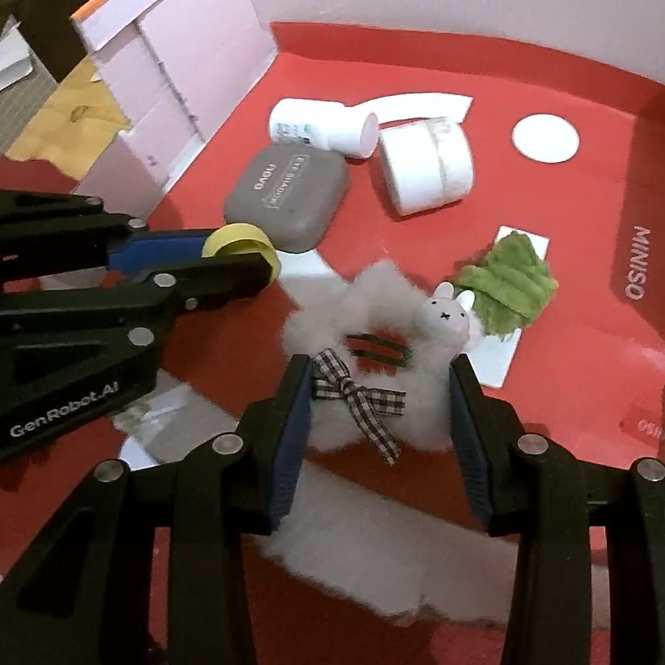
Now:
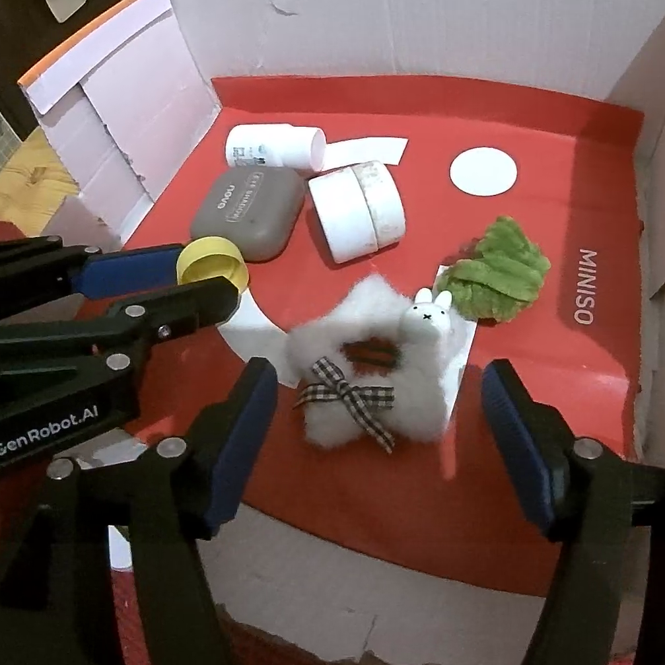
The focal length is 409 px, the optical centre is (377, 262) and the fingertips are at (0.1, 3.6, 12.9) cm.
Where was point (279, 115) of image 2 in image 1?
[340, 64]
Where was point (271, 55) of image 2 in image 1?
[336, 3]
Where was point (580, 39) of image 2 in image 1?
[651, 23]
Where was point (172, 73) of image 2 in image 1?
[231, 14]
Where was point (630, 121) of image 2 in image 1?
out of view
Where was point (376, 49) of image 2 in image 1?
[447, 7]
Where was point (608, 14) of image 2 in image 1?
out of view
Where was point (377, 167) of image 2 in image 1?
[449, 123]
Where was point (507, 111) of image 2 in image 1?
[573, 82]
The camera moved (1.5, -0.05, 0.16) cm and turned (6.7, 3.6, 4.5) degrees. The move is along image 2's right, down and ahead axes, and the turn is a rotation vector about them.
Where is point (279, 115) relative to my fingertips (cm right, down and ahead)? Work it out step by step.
In image 1: (340, 64)
Lens distortion: too large to triangulate
Estimated depth ~ 23.9 cm
Right of the camera ~ -6.1 cm
Down from the camera ~ -9.2 cm
Offset = (right, down, depth) - fingertips = (-6.1, -9.2, 23.9) - (0.1, 3.6, 12.9) = (-6.2, -12.8, 11.0) cm
Would closing now pinch that exact spot? no
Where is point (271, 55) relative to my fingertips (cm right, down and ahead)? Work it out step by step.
In image 1: (336, 3)
Lens distortion: too large to triangulate
Estimated depth ~ 21.1 cm
Right of the camera ~ -6.1 cm
Down from the camera ~ -12.0 cm
Offset = (right, down, depth) - fingertips = (-6.1, -12.0, 21.1) - (0.1, 3.6, 12.9) = (-6.2, -15.6, 8.2) cm
Would closing now pinch that exact spot? no
